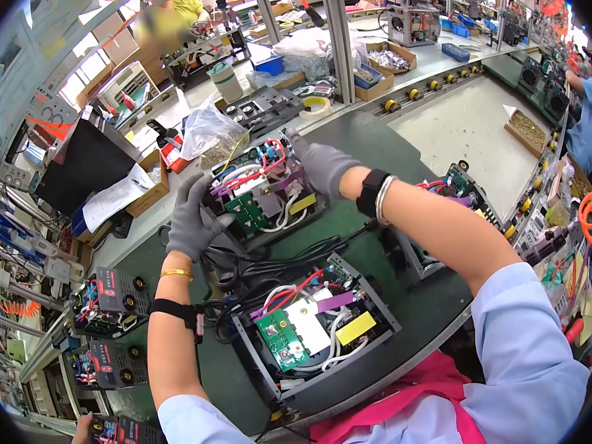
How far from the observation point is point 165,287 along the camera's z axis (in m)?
0.28

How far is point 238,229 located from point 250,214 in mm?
38

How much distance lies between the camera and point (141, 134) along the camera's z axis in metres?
1.11

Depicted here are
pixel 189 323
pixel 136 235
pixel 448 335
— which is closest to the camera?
pixel 189 323

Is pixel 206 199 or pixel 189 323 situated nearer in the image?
pixel 189 323

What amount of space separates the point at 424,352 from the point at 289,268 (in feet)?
1.07

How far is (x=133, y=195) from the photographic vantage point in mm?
619

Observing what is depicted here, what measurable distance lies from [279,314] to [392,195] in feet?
0.77

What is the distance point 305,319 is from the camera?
32.5cm

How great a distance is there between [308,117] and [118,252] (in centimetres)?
75.6

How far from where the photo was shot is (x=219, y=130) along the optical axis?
1.984 ft

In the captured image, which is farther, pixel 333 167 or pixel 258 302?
pixel 258 302

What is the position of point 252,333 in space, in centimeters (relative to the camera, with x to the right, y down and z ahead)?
(-6.8, 17.6, 32.4)

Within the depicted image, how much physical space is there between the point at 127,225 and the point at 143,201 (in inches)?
4.69

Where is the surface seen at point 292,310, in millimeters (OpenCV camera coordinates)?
(-5, 137, 332)

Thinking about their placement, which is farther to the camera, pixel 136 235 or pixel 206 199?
pixel 136 235

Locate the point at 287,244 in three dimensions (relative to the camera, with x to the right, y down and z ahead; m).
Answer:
(-0.018, 0.049, 0.485)

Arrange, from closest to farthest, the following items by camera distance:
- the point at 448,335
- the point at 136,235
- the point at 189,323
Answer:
the point at 189,323 → the point at 448,335 → the point at 136,235

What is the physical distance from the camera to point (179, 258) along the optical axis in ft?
1.03

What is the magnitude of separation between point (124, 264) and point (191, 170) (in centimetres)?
38.6

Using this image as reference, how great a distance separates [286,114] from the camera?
0.64 meters

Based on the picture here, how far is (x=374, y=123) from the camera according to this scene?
57.6cm

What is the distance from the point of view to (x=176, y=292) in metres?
0.28
